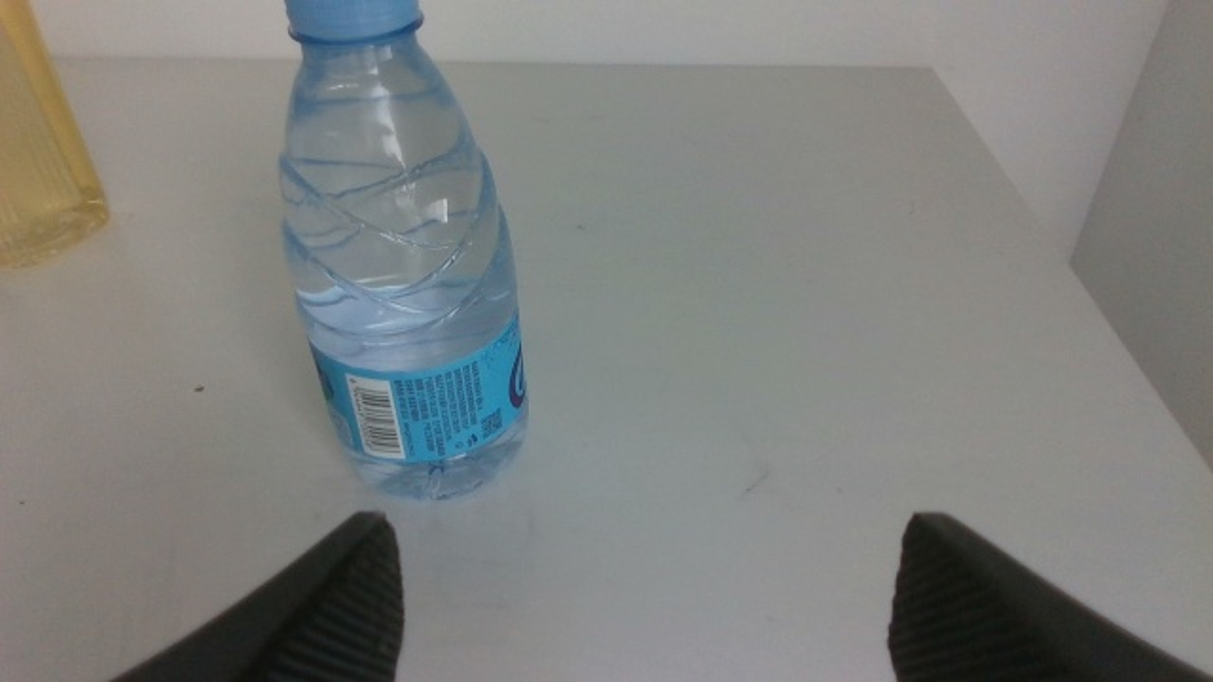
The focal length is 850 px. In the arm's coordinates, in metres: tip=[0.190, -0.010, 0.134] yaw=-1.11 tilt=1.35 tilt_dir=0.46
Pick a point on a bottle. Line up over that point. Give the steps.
Bottle: pixel (393, 224)
Spot straight below the gripper: below the picture
Gap right in the picture ~ -0.062 m
Gap up in the picture ~ 0.121 m
Picture right, in the arm's axes = (cos(yaw), sin(yaw)) = (cos(-1.11), sin(-1.11)) = (0.445, -0.896)
Picture up, in the arm's axes = (-sin(yaw), cos(yaw)) = (0.896, 0.445)
Move = gap right * picture right + gap up * picture up = -0.062 * (0.445, -0.896) + 0.121 * (0.896, 0.445) = (0.081, 0.109) m
Goal = tip + move = (0.190, -0.010) + (0.081, 0.109) = (0.271, 0.099) m
Distance to move = sqrt(0.081**2 + 0.109**2) = 0.136 m
Lined up before moving (within 0.02 m)? 0.136 >= 0.02, so no
